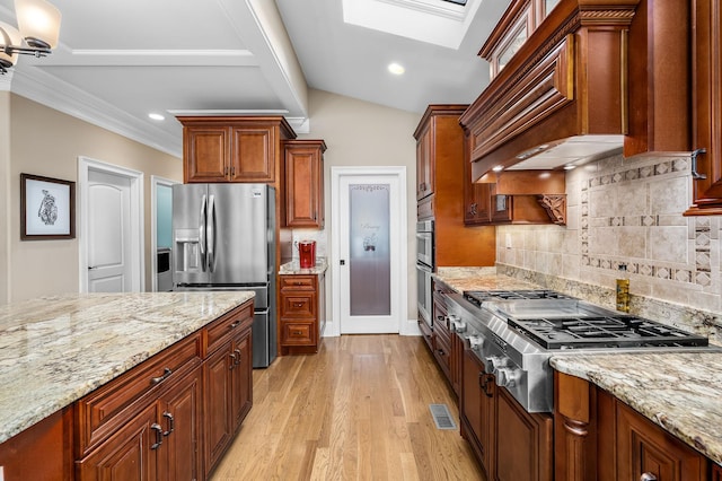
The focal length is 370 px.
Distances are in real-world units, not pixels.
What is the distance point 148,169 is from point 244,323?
374 cm

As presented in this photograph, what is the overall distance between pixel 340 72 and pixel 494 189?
7.97 feet

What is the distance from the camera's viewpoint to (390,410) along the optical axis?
2.70 m

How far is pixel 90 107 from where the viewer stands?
3801mm

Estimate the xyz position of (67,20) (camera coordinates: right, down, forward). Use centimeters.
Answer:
(-196, -146, 250)

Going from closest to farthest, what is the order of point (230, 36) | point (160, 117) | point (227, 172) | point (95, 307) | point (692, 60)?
point (692, 60)
point (95, 307)
point (230, 36)
point (227, 172)
point (160, 117)

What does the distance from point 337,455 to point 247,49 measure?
2786 millimetres

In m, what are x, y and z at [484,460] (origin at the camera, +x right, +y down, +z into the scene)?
(0.58, 1.03, 1.76)

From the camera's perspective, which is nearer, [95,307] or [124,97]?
[95,307]

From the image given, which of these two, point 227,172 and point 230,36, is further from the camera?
point 227,172

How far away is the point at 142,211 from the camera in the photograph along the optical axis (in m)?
4.79

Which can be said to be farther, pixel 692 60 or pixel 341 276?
pixel 341 276

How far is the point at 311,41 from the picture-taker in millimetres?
3422

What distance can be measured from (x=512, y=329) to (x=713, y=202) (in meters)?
0.78

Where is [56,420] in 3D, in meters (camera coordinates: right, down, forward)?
(-0.76, 0.45, 0.94)

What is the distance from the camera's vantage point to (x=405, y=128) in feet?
15.0

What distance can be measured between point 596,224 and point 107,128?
478 cm

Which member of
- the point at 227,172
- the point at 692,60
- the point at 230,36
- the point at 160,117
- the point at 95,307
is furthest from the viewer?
the point at 160,117

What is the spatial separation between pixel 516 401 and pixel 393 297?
10.8 feet

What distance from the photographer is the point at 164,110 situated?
4172 mm

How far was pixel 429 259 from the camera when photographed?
3633 millimetres

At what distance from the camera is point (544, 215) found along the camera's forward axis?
2408 millimetres

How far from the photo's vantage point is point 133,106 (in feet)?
13.3
